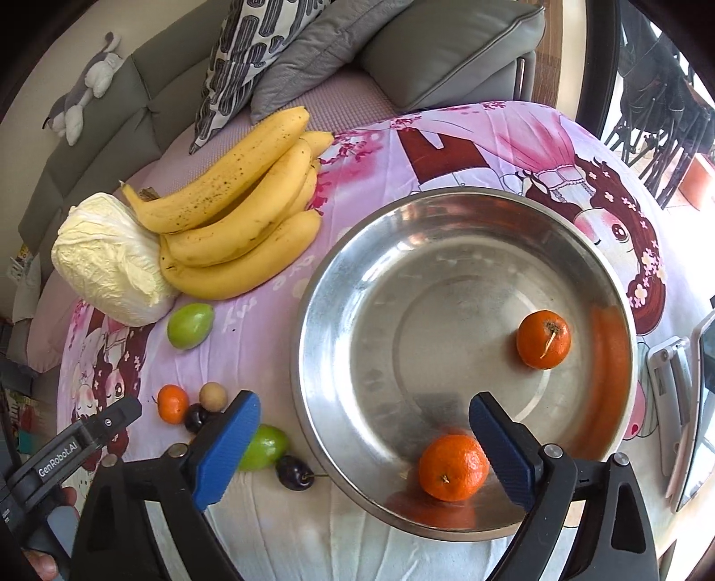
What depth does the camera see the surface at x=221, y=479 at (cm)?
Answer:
6.8 cm
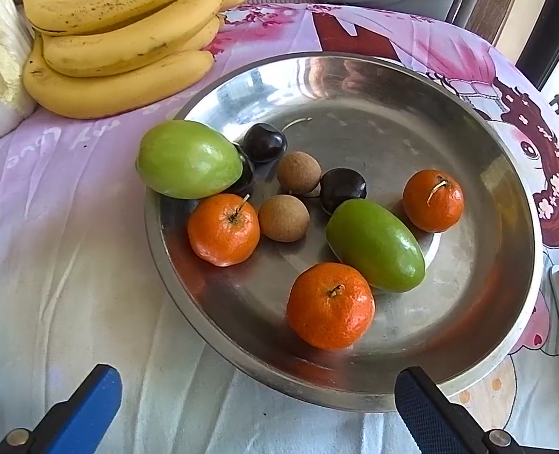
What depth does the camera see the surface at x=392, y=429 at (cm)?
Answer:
13.2 cm
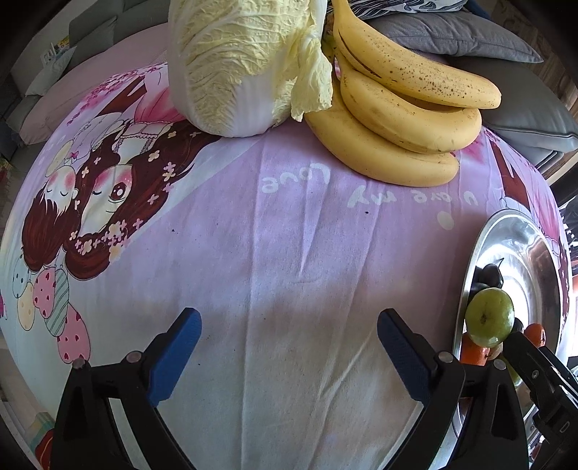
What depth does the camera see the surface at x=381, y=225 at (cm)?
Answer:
15.7 cm
